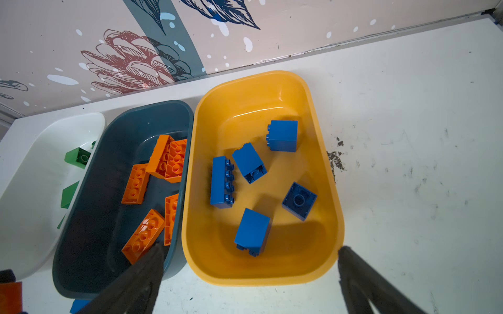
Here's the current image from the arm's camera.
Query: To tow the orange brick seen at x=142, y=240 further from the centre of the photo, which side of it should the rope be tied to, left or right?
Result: left
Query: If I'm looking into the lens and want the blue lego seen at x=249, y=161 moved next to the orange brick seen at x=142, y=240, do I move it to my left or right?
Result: right
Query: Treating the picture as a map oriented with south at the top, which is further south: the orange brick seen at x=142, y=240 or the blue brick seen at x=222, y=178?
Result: the blue brick
